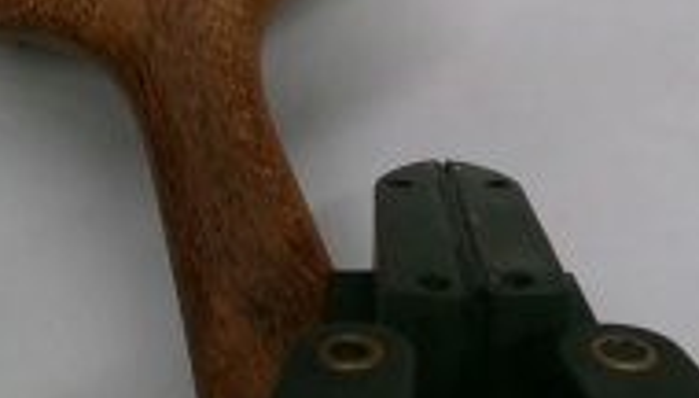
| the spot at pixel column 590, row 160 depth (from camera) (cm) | 13.8 |
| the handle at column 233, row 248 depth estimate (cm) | 9.6 |
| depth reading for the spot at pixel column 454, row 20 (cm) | 14.6 |
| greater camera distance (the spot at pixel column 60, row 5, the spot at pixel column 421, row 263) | spot at pixel column 60, row 5 |
